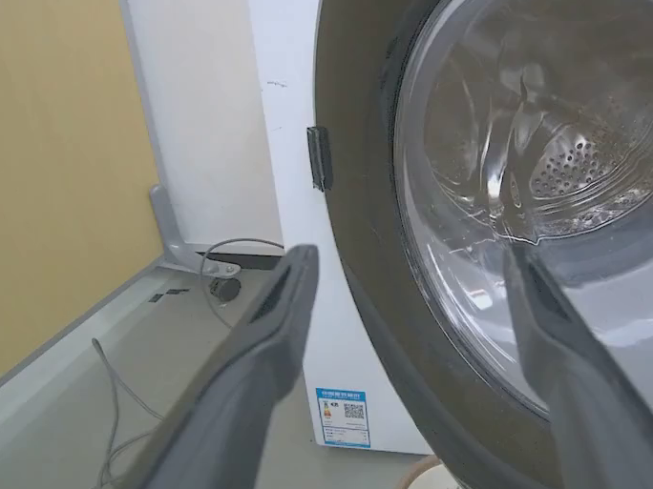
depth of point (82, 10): 37 inches.
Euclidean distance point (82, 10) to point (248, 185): 18 inches.
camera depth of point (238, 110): 42 inches.
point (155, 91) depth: 44 inches.
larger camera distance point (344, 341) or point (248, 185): Point (248, 185).
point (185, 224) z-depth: 50 inches.
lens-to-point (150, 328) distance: 44 inches.
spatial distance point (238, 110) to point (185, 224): 14 inches.
